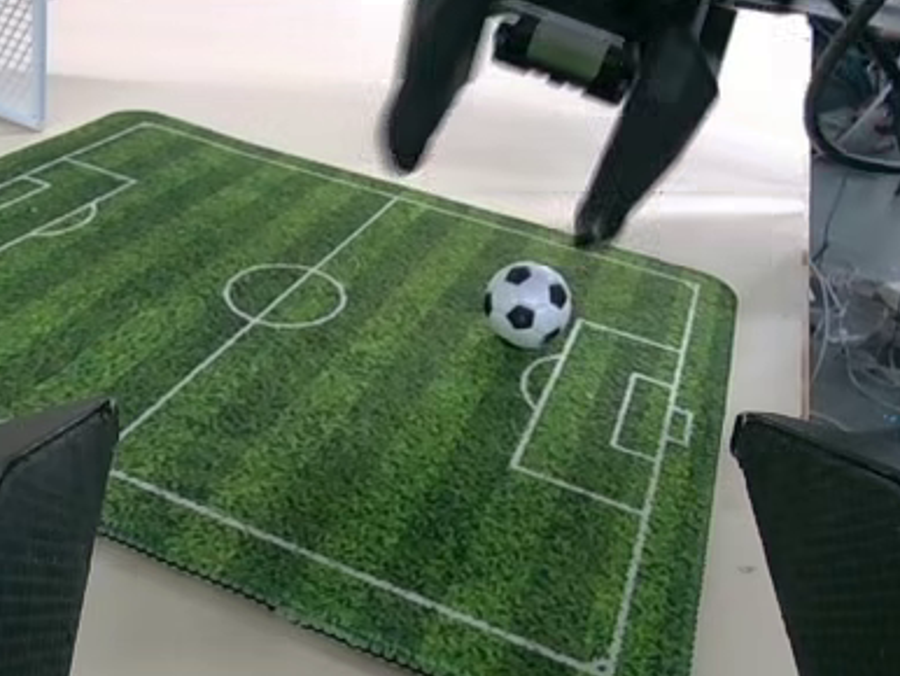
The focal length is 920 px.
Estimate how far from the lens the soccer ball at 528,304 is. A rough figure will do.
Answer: 0.25 m
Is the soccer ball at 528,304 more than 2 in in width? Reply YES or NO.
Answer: NO
